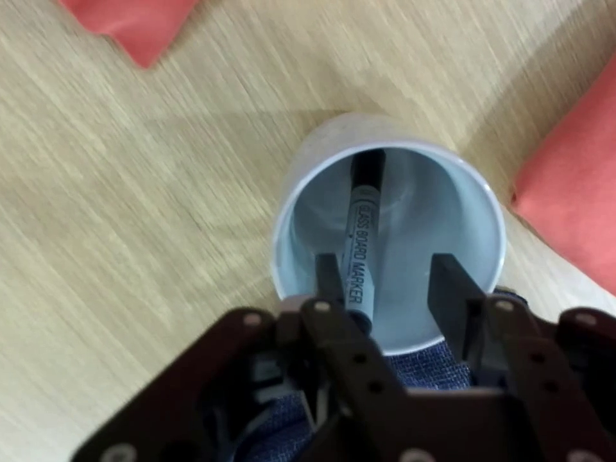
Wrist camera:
Can you tell if the marker at (361, 240) is closer to the camera than point (250, 168)? Write 1 for yes and 0 for no.
Answer: 1
What distance separates point (382, 314) from the camera (cm)? Use a full sentence.
Answer: The camera is separated from point (382, 314) by 21.3 cm.
Am I right that point (299, 73) is closer to the camera than point (219, 444), or not? Write 1 for yes and 0 for no.
Answer: 0
The marker at (361, 240) to point (285, 101), how far (cm)? Use a full sentence.
Answer: The estimated distance from point (285, 101) to the marker at (361, 240) is 11.1 cm.
